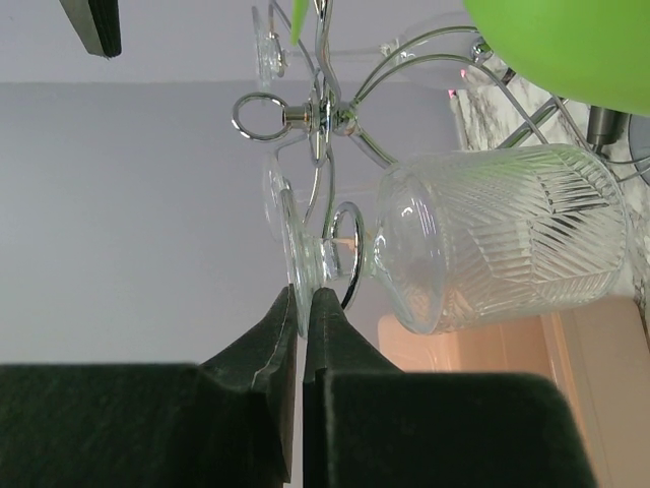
| distance from camera to the spot at <27, 228> (inches) | 20.9 |
| the spot at <597, 264> vs the spot at <90, 137> nearer | spot at <597, 264> |
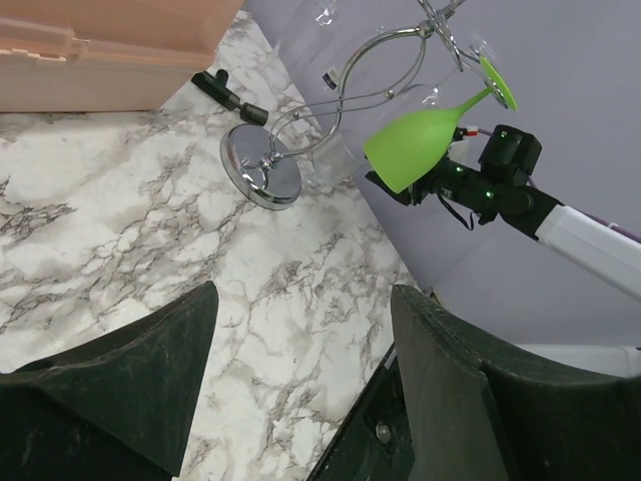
| distance from camera to the spot at <302, 252> (inches) | 24.1 |
| the spot at <33, 267> vs the spot at <352, 298> nearer | spot at <33, 267> |
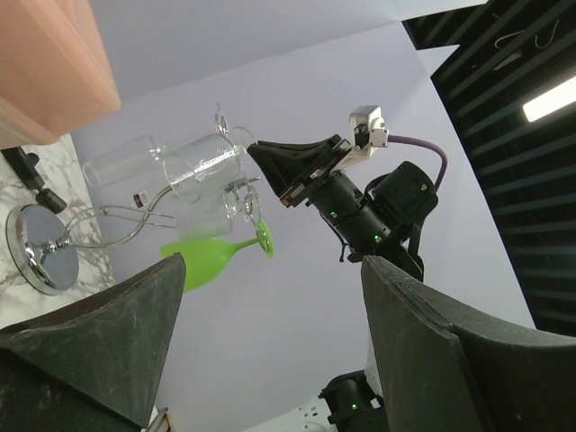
| distance from camera to the spot at <145, 274> (inches) | 4.6 |
| the spot at <515, 334> vs the spot at <301, 327> nearer | spot at <515, 334> |
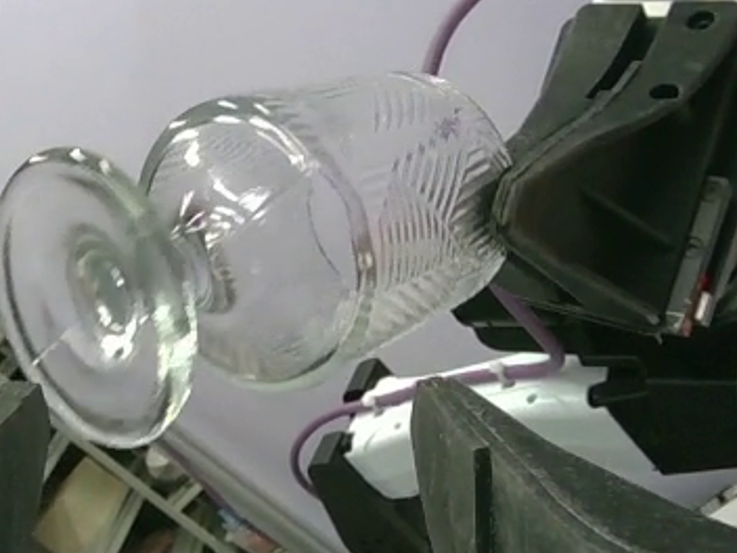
| distance from camera to the spot at <176, 545> (inches) | 110.6 |
| the spot at <679, 61> vs the spot at <185, 522> nearer | spot at <679, 61> |
